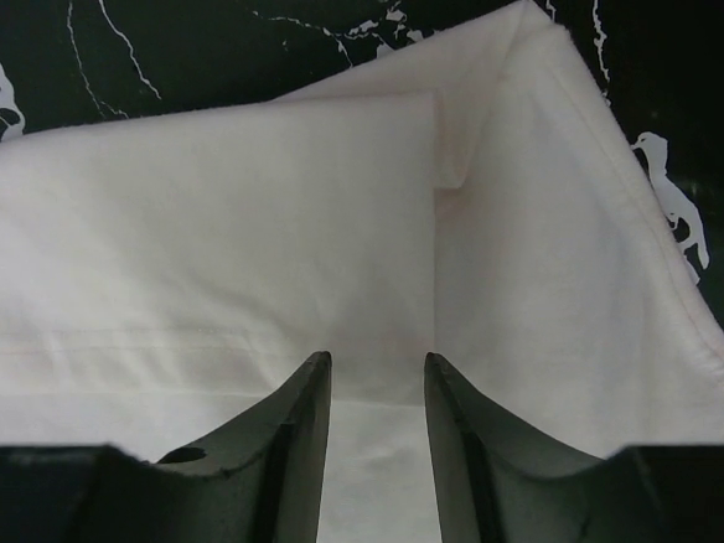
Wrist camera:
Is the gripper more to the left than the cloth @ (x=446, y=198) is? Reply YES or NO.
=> YES
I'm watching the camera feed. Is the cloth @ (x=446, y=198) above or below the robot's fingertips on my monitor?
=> above
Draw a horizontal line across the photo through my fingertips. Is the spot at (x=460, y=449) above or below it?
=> below
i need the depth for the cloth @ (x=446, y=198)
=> 15 centimetres
